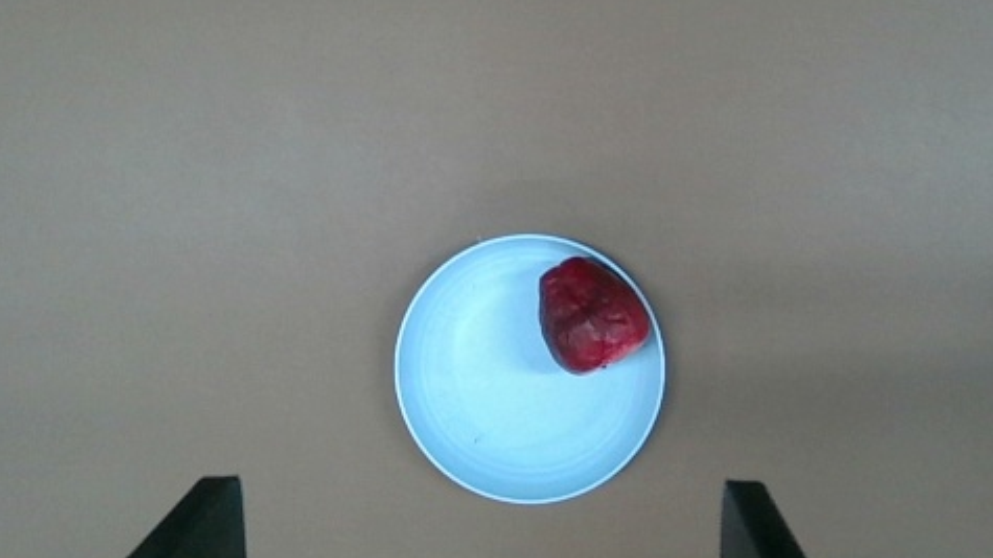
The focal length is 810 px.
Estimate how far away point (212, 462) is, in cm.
62.9
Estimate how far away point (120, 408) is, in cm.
63.0
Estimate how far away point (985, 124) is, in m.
0.616
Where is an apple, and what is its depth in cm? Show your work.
Pixel: (590, 314)
Edge pixels: (564, 261), (615, 362)
Apparent size = √((615 - 564)² + (362 - 261)²) = 113 px
Actual size ≈ 7.8 cm
Depth = focal length · actual size / apparent size = 810 · 7.8 / 113 = 55.9 cm
